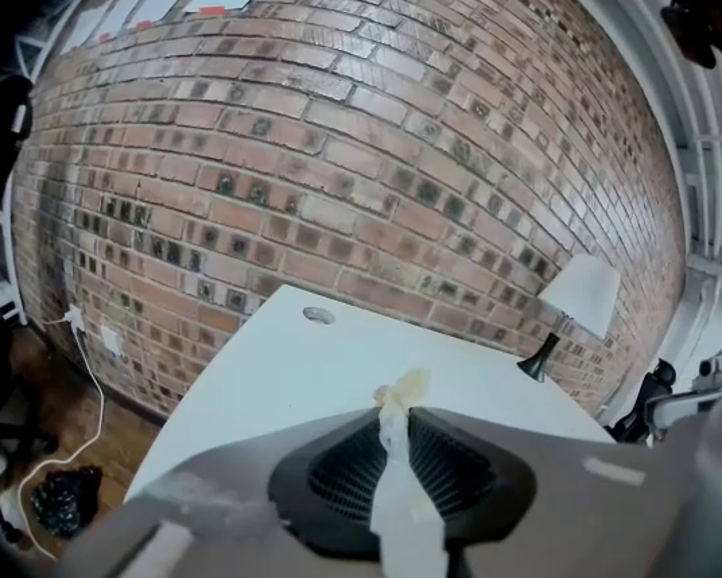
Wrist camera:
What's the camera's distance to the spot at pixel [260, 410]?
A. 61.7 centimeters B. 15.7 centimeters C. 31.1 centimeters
B.
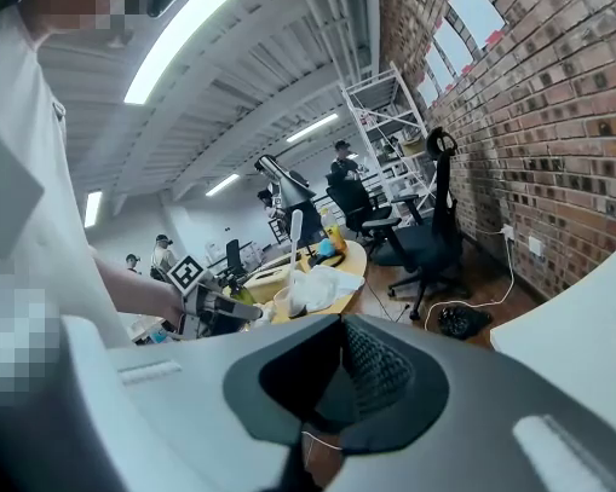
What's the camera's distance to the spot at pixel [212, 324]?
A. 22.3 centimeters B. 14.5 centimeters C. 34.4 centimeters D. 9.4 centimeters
C.
